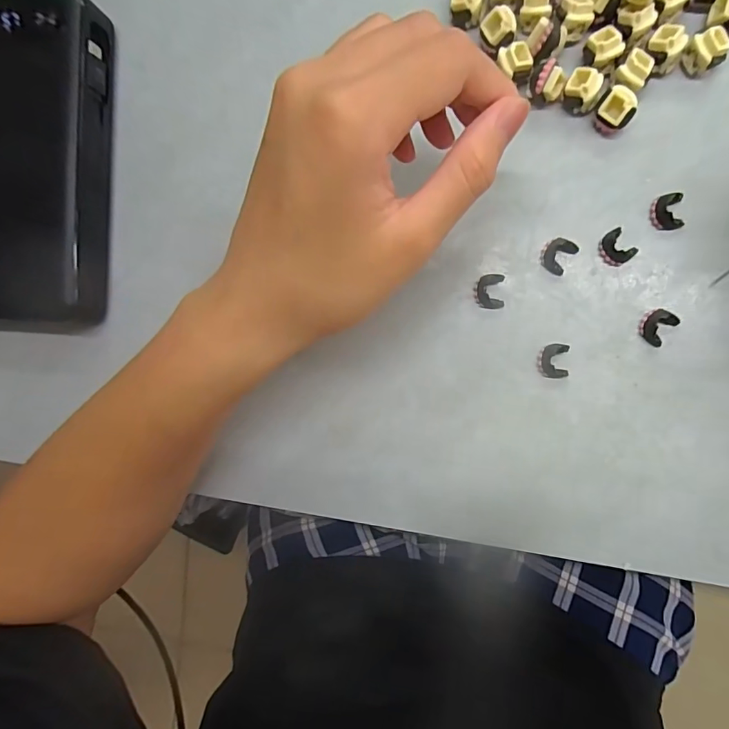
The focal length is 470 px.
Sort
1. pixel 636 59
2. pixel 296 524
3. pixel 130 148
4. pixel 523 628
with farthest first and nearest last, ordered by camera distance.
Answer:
pixel 296 524, pixel 523 628, pixel 130 148, pixel 636 59

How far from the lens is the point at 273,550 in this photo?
0.44 m

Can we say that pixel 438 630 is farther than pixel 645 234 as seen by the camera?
Yes

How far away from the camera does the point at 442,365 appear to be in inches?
8.85

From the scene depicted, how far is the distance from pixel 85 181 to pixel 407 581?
1.225 ft

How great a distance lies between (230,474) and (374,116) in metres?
0.18

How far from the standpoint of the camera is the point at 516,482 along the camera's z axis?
0.21 meters

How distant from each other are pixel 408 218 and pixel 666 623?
41.5 cm

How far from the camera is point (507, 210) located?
0.710 ft

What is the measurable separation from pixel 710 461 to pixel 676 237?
10.3 centimetres

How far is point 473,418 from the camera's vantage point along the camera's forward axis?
221 mm

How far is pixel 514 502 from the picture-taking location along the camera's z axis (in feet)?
0.70

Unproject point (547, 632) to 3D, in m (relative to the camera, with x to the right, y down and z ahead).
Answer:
(0.151, 0.219, 0.359)

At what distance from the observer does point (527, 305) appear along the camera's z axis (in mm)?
216

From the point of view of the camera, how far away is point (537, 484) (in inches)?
8.35

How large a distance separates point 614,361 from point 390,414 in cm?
10.9

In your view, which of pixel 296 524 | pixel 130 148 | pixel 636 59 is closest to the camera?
pixel 636 59

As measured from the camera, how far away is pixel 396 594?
0.40 m

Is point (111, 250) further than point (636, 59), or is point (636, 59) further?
point (111, 250)

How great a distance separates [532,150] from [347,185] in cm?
12.0

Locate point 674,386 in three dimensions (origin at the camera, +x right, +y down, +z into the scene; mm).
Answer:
(143, 10, 200)

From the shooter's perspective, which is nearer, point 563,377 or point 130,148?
point 563,377

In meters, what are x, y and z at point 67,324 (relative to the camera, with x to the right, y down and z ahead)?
(-0.142, -0.019, 0.245)
